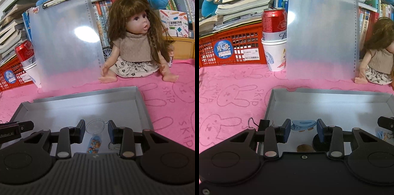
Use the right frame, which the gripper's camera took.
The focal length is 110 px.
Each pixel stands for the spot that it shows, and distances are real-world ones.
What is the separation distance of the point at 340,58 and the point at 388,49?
167mm

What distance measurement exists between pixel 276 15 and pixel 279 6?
89 millimetres

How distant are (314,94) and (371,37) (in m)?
0.261

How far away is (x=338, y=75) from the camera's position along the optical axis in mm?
311

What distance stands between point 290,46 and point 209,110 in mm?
265

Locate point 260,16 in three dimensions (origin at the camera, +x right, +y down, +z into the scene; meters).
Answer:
(-0.104, -0.222, 0.239)

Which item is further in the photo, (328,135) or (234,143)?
(328,135)

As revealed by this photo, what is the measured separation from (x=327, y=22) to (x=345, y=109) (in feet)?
0.796

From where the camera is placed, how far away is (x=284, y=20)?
231 millimetres

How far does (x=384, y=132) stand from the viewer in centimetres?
17.3

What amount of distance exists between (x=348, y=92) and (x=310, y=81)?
0.372 feet

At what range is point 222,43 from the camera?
31.3 cm

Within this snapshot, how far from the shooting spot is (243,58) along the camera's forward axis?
355 mm

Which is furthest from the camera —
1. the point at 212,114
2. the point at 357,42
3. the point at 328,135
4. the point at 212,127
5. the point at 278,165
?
the point at 357,42

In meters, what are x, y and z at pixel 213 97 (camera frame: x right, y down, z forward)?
(-0.221, 0.002, 0.237)

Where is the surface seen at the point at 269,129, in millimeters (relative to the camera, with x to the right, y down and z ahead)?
(-24, 28, 93)

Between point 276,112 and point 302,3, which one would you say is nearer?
point 276,112

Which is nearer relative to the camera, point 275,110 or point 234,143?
point 234,143

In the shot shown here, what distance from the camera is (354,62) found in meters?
0.300

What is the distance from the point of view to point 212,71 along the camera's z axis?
1.089 ft

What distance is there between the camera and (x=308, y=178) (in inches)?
1.68

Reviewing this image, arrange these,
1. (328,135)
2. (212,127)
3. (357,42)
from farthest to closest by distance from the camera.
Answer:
(357,42) → (212,127) → (328,135)

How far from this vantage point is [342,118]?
0.660 ft
